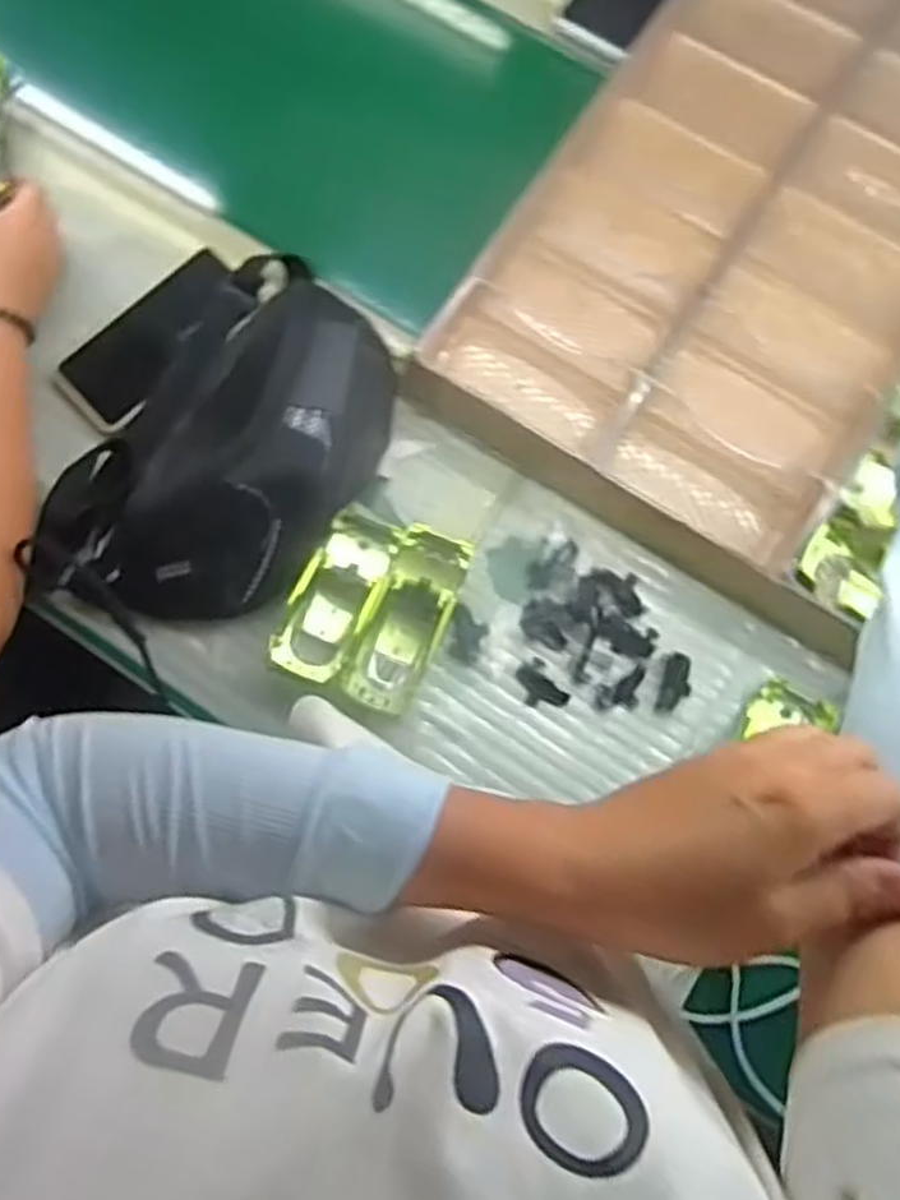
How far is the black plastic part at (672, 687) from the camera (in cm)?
65.8
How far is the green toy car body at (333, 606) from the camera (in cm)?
66.0
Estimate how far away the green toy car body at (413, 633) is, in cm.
65.2
